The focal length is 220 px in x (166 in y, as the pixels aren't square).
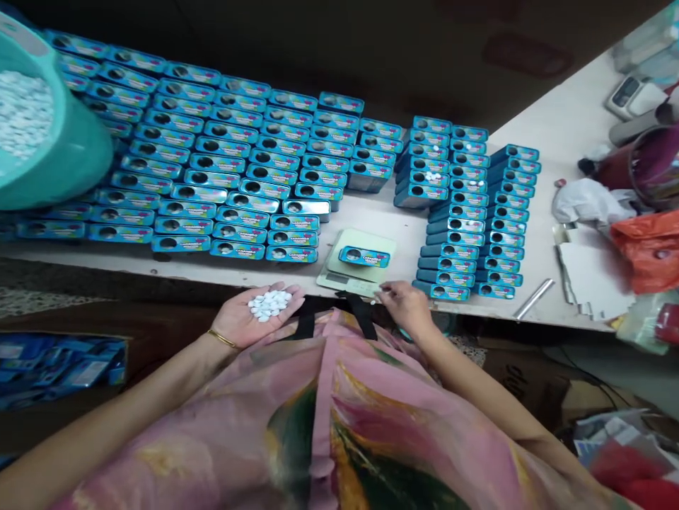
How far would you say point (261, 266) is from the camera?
49.9cm

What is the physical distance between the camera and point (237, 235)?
40.2 centimetres

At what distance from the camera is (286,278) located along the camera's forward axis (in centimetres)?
49.5

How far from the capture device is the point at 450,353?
11.82 inches

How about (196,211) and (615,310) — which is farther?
(615,310)

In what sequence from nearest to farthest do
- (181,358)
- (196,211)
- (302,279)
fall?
1. (181,358)
2. (196,211)
3. (302,279)

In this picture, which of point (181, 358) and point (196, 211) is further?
point (196, 211)

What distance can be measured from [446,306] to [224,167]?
0.592 meters

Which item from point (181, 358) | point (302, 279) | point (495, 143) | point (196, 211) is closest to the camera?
point (181, 358)

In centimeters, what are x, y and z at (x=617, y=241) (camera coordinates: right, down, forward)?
(69.4, -4.5, 47.6)

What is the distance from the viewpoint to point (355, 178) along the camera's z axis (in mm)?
459

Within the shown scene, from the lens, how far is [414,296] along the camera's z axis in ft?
1.115

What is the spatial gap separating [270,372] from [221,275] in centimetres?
37.1

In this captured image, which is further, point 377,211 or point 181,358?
point 377,211

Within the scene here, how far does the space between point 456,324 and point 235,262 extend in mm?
1156

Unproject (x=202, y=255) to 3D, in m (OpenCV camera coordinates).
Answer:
(-0.280, 0.002, 0.503)

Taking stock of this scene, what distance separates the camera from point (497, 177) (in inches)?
16.94

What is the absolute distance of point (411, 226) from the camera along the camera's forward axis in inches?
20.21

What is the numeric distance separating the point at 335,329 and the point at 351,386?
0.131 meters

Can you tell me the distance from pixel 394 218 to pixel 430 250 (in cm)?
13.4

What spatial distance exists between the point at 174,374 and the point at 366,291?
33.2cm

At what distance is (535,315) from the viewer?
21.54 inches

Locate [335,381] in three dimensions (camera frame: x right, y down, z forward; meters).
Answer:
(-0.002, 0.127, 0.174)
